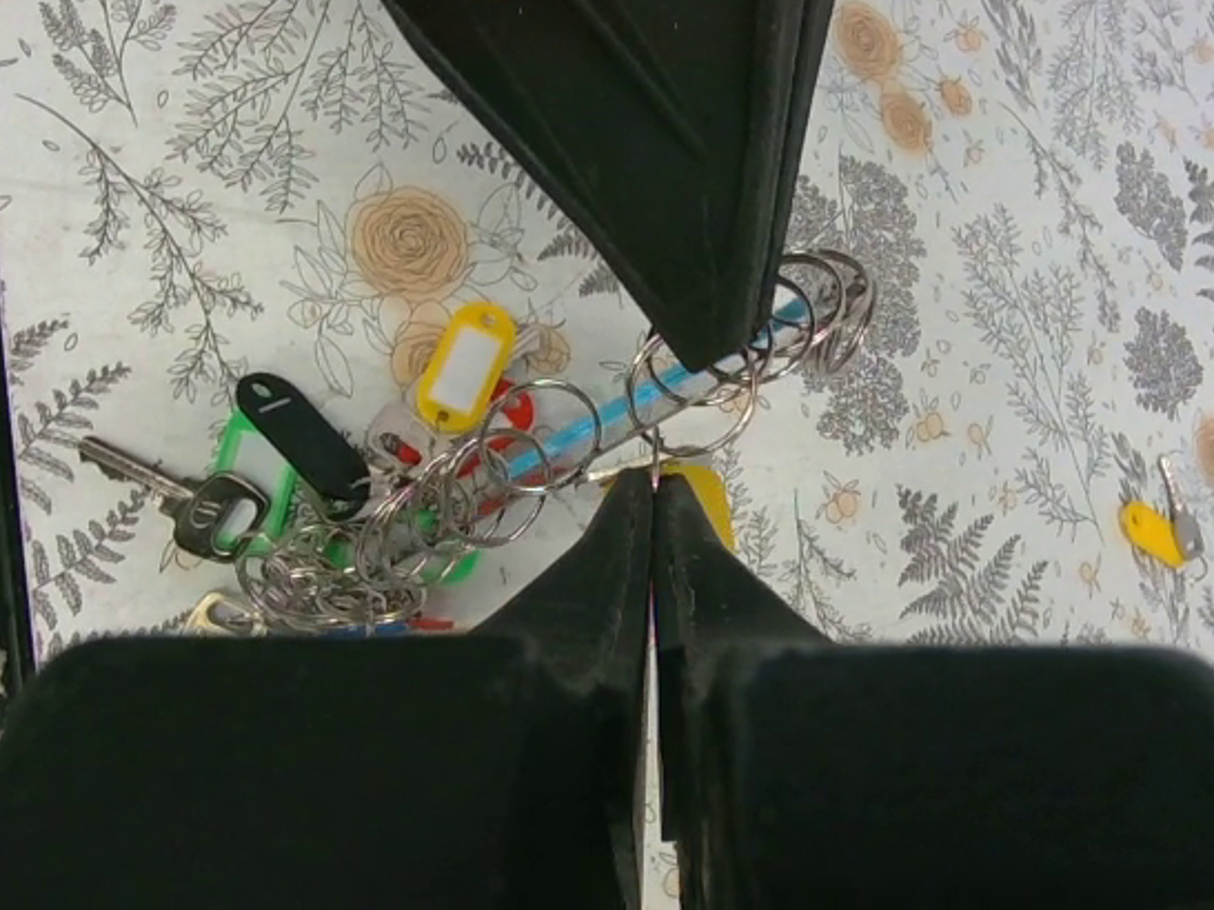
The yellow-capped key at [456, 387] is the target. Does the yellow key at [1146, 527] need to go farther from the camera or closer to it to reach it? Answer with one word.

closer

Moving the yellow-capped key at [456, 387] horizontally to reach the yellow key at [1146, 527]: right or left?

right

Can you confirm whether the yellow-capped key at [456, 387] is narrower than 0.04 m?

yes

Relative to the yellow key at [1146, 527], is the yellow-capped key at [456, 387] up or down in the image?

up

